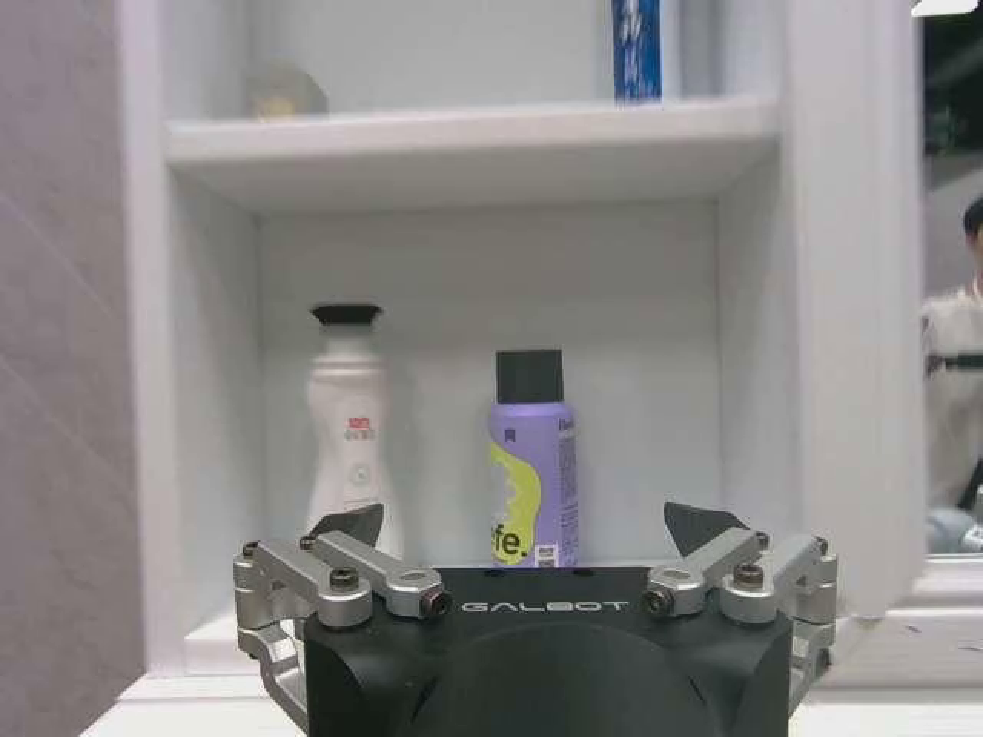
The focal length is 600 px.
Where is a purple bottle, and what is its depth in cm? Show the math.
Position in the image: (533, 462)
Edges: (491, 459), (575, 457)
Apparent span = sqrt((575 - 491)^2 + (459 - 457)^2) = 84 px
Physical span: about 4.5 cm
Distance from the camera = focal length * physical span / apparent span = 600 * 4.5 / 84 = 32.1 cm
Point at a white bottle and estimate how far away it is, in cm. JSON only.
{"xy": [350, 435], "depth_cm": 31.0}
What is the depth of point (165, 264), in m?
0.263
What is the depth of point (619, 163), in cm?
28.2
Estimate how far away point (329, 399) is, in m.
0.309
